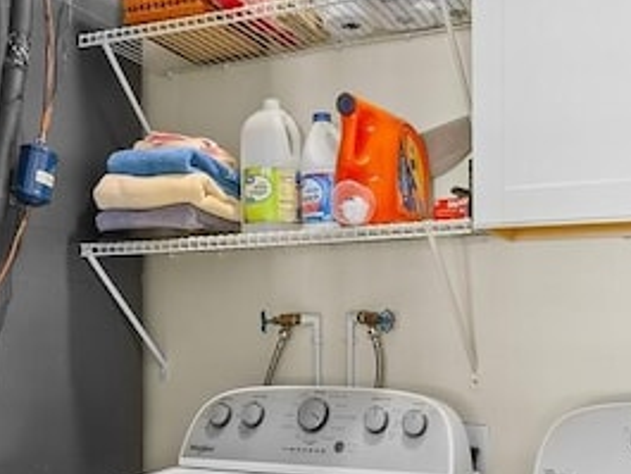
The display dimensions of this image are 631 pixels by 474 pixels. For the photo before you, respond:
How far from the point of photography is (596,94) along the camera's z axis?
56.6 inches

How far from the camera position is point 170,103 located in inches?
90.3

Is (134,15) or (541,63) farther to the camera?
(134,15)

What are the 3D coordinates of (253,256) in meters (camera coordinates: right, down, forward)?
(-0.15, 0.05, 2.12)

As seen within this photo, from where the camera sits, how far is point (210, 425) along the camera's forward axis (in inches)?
76.0

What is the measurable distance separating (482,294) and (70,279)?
3.17ft

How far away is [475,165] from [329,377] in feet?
2.33

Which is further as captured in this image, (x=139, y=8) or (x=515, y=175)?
(x=139, y=8)

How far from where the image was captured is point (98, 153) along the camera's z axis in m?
2.08

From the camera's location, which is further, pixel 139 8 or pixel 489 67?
pixel 139 8

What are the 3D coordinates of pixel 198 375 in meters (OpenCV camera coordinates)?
(-0.30, 0.37, 2.16)

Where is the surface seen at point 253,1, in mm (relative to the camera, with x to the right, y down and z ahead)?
(-130, -511, 1865)

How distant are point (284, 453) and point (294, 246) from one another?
52 centimetres

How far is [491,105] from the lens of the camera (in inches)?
60.1

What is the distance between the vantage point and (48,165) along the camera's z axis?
1770mm

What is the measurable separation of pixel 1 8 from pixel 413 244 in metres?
1.02

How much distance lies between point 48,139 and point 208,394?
74 cm

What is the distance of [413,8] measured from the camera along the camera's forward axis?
72.2 inches

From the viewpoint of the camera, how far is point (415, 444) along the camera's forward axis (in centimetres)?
169

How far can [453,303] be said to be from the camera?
184 centimetres

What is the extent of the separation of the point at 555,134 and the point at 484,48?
8.6 inches
